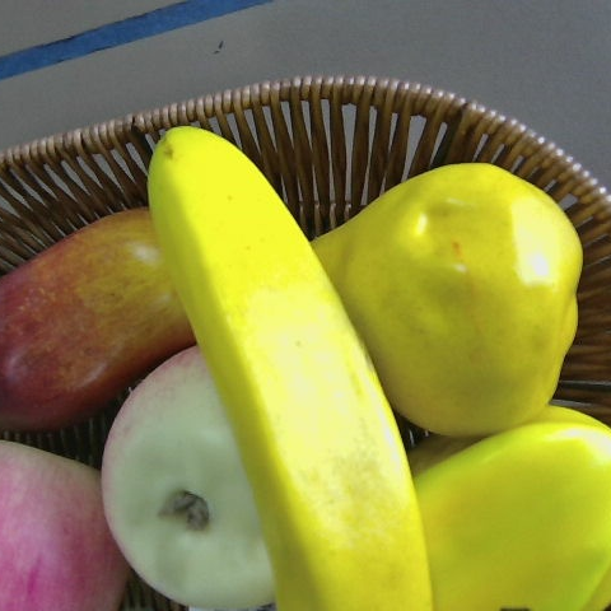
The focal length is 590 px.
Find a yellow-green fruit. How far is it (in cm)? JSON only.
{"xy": [455, 273], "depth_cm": 13.9}
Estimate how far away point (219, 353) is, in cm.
14.4
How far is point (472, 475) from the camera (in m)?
0.155
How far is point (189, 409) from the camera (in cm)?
16.3
